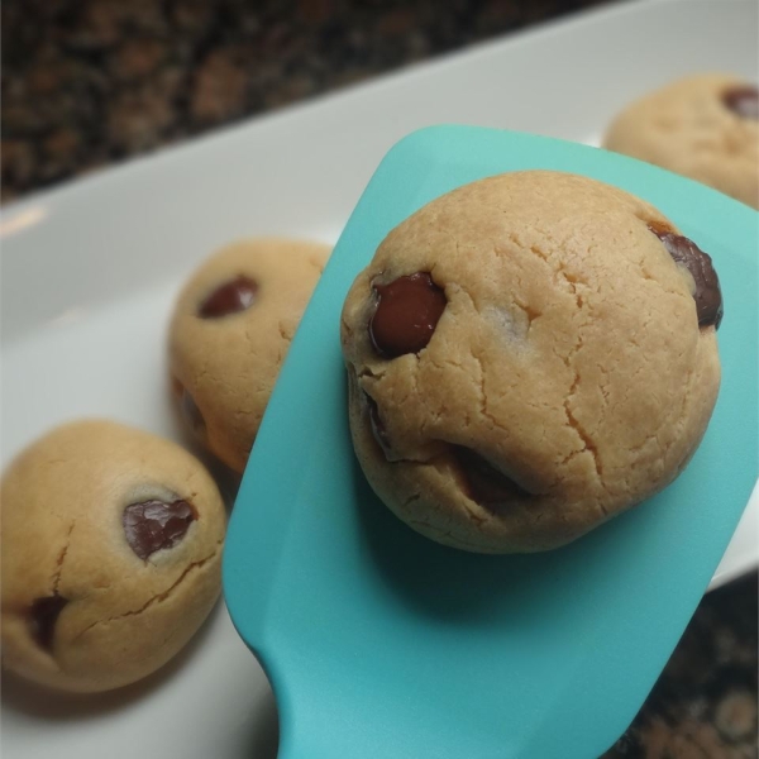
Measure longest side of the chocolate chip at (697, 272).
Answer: 0.5 inches
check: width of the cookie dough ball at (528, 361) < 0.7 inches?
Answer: no
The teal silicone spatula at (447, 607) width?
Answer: 2.3 inches
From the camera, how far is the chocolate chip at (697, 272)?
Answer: 5.6 inches
